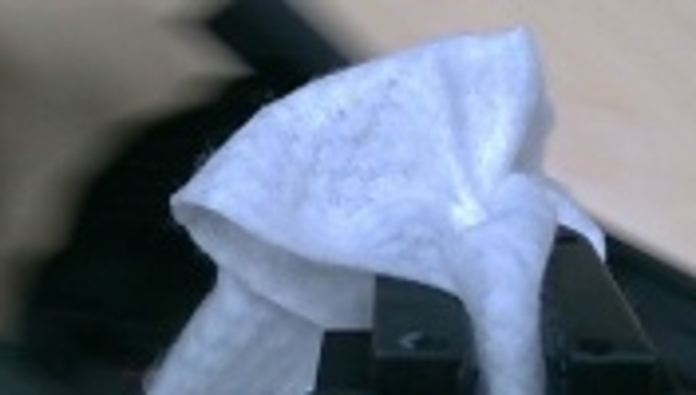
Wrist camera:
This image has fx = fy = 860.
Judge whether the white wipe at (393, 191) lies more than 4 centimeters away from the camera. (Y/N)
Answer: Y
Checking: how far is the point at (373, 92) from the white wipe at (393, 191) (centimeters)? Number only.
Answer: 1.1
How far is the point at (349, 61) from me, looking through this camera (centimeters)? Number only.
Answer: 15.4
